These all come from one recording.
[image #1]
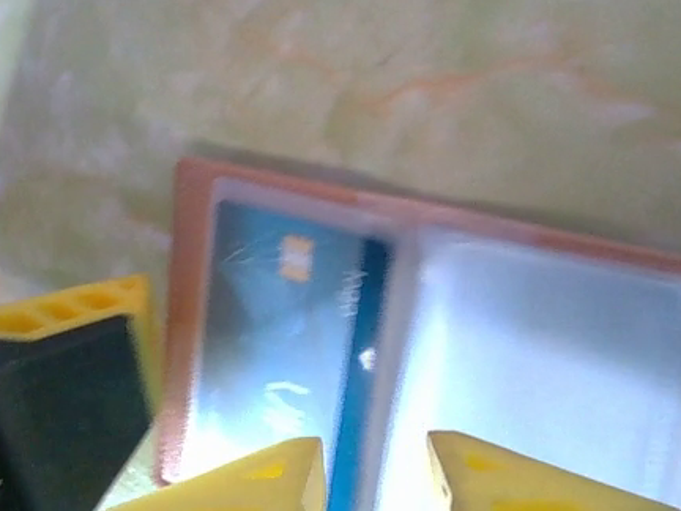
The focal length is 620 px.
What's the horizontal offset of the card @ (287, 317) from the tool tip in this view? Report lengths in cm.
Best guess: 2.1 cm to the left.
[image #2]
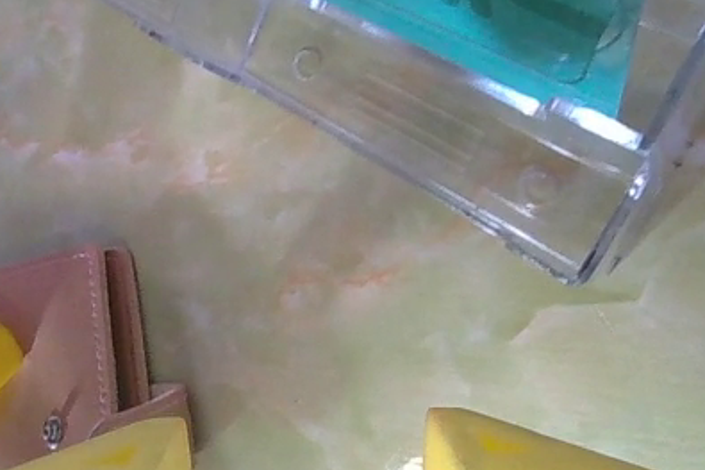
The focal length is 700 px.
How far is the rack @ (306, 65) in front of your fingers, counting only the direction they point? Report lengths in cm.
I'd say 9.7 cm.
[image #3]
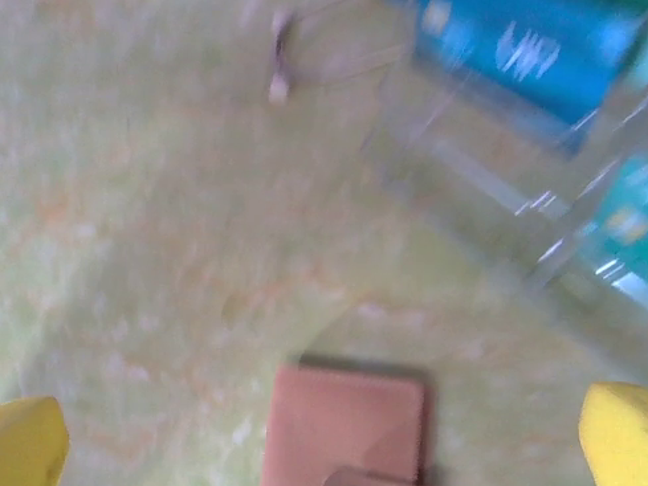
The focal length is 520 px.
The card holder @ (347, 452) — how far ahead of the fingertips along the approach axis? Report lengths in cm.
Close to 9.9 cm.
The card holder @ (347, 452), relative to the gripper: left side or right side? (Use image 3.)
I'm going with right.
